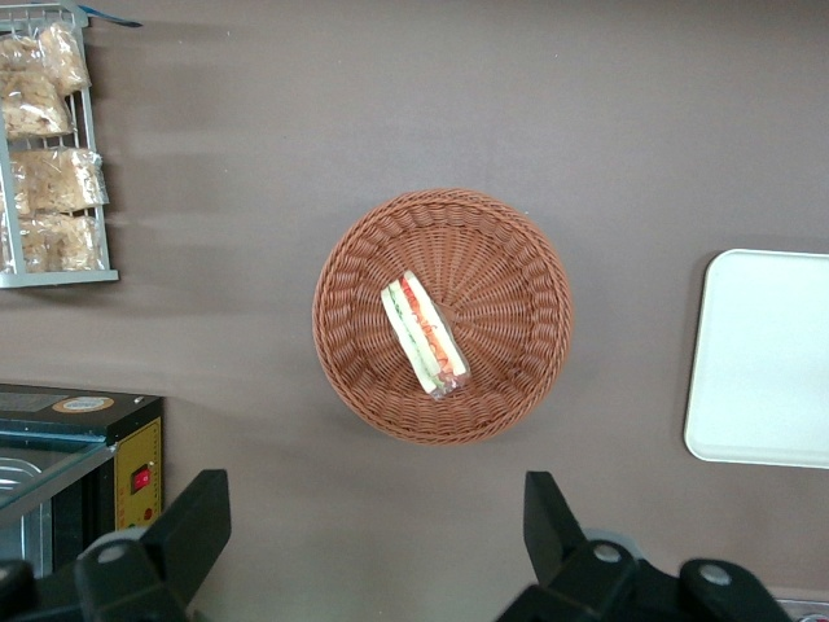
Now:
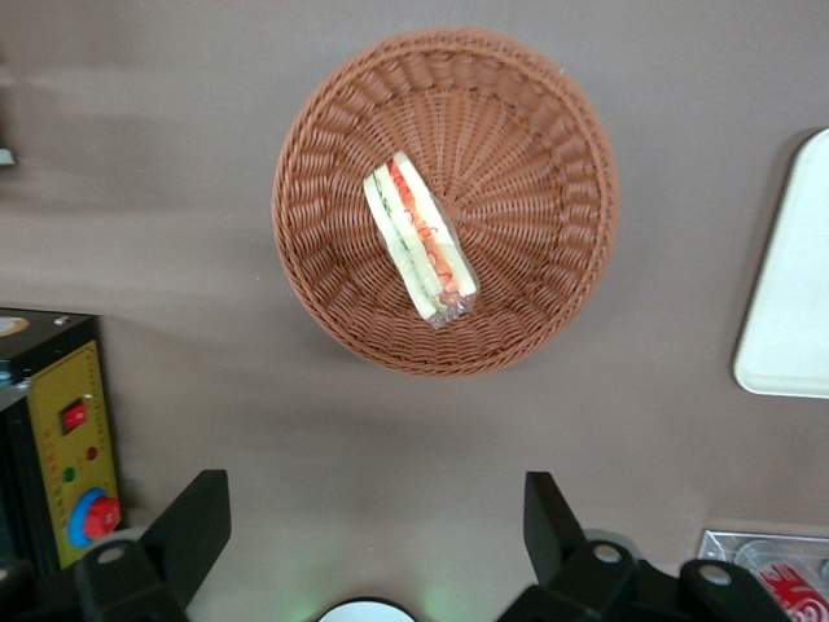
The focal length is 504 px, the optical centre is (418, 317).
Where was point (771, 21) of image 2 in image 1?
[672, 180]
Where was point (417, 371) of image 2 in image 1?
[422, 440]
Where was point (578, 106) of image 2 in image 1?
[537, 239]
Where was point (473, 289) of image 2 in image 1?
[464, 370]
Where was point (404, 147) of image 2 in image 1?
[412, 267]
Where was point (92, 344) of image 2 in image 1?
[158, 419]
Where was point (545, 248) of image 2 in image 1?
[522, 341]
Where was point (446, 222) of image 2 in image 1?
[443, 321]
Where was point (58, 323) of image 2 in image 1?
[136, 401]
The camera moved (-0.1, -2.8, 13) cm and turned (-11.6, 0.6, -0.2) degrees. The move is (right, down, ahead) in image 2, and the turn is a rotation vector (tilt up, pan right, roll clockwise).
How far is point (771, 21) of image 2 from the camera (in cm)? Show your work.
In image 1: (672, 180)
Lens distortion: small
Without the rotation = (672, 180) rotated by (11.6, -0.6, 0.2) degrees = (686, 64)
Parallax in x = 686 - 771 = -85 px
Pixels from centre = 686 - 418 = 268 px
Depth = (focal length · move right - pixels from centre · move ahead) / parallax = (504 · (-0.1) - 268 · 13) / (-85) = (-50.4 - 3484) / (-85) = -3534.4 / (-85) = 41.6 cm
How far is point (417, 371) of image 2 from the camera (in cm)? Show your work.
In image 1: (422, 440)
Lens distortion: small
Without the rotation = (422, 440) rotated by (11.6, -0.6, 0.2) degrees = (416, 336)
Parallax in y = 336 - 371 = -35 px
Pixels from centre = 336 - 317 = 19 px
Depth = (focal length · move down - pixels from centre · move ahead) / parallax = (504 · (-2.8) - 19 · 13) / (-35) = (-1411.2 - 247) / (-35) = -1658.2 / (-35) = 47.4 cm
